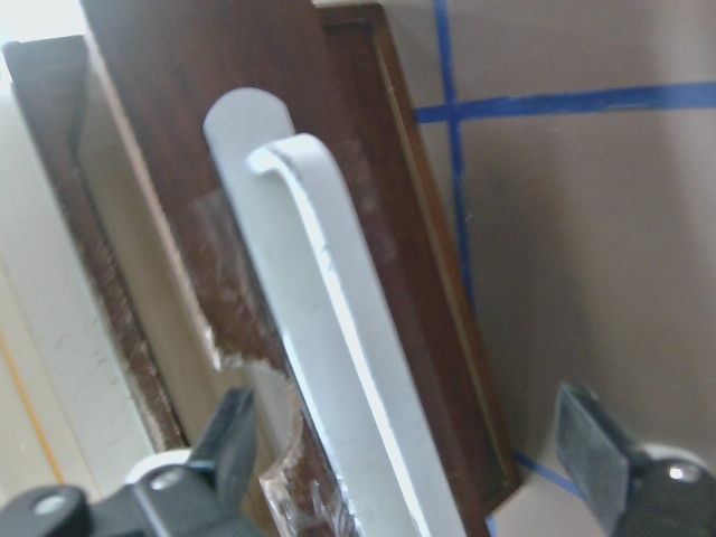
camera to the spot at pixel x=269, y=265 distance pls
16.6 cm
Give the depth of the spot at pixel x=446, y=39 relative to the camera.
29.0 cm
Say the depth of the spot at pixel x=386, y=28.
32.1 cm
